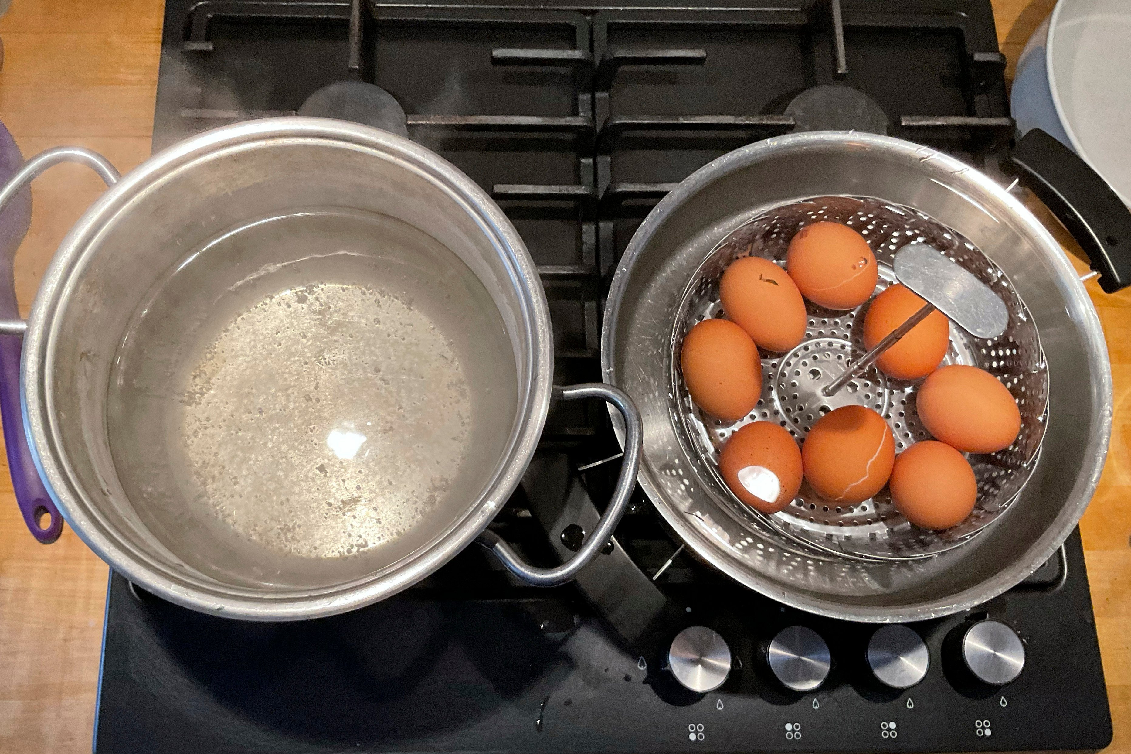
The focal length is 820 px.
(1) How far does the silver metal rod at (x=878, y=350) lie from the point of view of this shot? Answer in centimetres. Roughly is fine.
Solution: 41
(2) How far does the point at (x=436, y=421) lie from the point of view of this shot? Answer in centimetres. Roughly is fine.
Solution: 43
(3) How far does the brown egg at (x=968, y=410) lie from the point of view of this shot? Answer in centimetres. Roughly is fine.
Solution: 42
